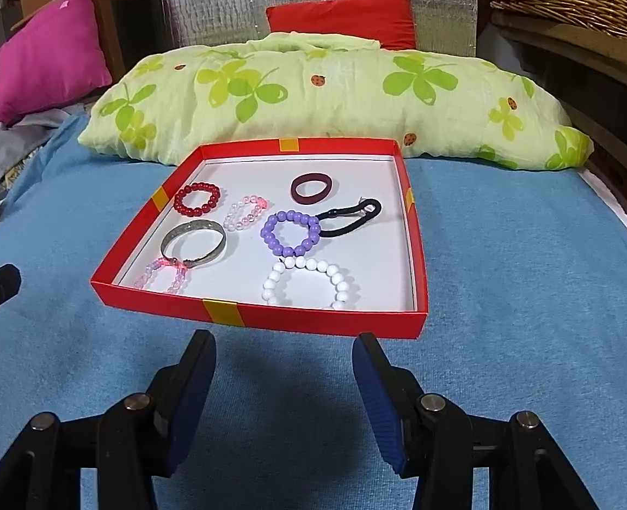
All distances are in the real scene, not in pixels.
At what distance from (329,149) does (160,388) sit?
378 millimetres

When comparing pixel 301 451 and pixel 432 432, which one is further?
pixel 301 451

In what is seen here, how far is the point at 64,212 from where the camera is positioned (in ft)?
1.279

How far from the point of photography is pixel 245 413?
188 mm

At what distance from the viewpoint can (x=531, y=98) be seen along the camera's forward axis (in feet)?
1.314

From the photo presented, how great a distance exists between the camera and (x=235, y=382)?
0.204 metres

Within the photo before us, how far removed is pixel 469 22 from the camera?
2.320 ft

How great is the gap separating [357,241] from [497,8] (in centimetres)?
88.5

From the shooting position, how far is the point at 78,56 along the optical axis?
57.7cm

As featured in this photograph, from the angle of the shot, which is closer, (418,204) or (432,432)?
(432,432)

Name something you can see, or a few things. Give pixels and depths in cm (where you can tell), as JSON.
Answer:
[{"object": "shallow red box lid", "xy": [303, 319], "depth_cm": 21.9}, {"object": "white bead bracelet", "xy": [309, 283]}, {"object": "red bead bracelet", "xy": [197, 198]}, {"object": "purple bead bracelet", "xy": [291, 232]}, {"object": "metal bangle", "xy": [192, 243]}, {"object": "green clover-print pillow", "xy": [330, 105], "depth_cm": 40.0}]

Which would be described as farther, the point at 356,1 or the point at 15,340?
the point at 356,1

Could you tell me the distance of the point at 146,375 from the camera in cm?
20.7

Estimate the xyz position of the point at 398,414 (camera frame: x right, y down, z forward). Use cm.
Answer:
(2.2, 4.0, 7.7)

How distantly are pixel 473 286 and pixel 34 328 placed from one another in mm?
403

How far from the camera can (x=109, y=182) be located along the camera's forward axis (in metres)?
0.441

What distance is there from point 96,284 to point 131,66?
95.2 cm

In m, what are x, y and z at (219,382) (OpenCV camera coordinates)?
(-0.061, 0.085, 0.204)
